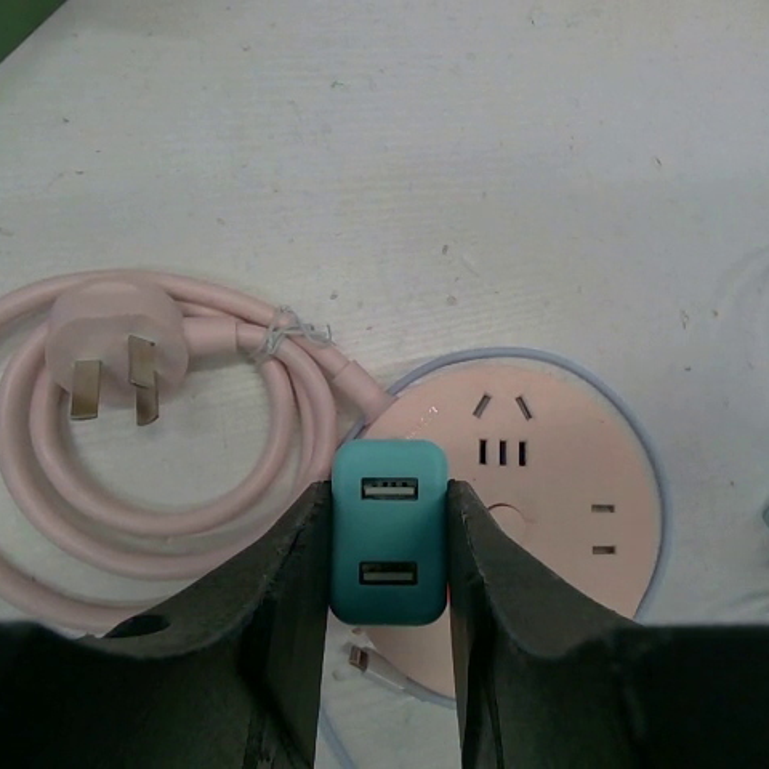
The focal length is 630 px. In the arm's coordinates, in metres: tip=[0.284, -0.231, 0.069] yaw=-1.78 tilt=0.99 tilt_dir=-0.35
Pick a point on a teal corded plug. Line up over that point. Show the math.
Teal corded plug: at (388, 580)
Going straight down, the gripper lands at: (394, 492)
Error right in the image ≈ -0.003 m
Error up in the image ≈ -0.018 m
Image right, in the arm's axes = (cos(yaw), sin(yaw)) = (cos(-1.78), sin(-1.78)) = (-0.208, -0.978)
Image up, in the arm's axes = (-sin(yaw), cos(yaw)) = (0.978, -0.208)
Move = error right · image right + error up · image up = -0.003 · (-0.208, -0.978) + (-0.018) · (0.978, -0.208) = (-0.017, 0.007) m
Target = tip + move = (0.284, -0.231) + (-0.017, 0.007) = (0.267, -0.224) m
Length of the move = √((-0.017)² + 0.007²) = 0.018 m
Lined up before the move (within 0.02 m)? 0.018 < 0.02, so yes
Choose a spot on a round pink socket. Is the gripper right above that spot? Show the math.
Round pink socket: at (551, 457)
Going straight down, the gripper lands at: (394, 492)
Error right in the image ≈ 0.056 m
Error up in the image ≈ 0.009 m
Image right, in the arm's axes = (cos(yaw), sin(yaw)) = (cos(-1.78), sin(-1.78)) = (-0.208, -0.978)
Image up, in the arm's axes = (-sin(yaw), cos(yaw)) = (0.978, -0.208)
Move = error right · image right + error up · image up = 0.056 · (-0.208, -0.978) + 0.009 · (0.978, -0.208) = (-0.003, -0.057) m
Target = tip + move = (0.284, -0.231) + (-0.003, -0.057) = (0.281, -0.288) m
Length of the move = √((-0.003)² + (-0.057)²) = 0.057 m
Lined up (within 0.02 m)? 0.057 ≥ 0.02, so no
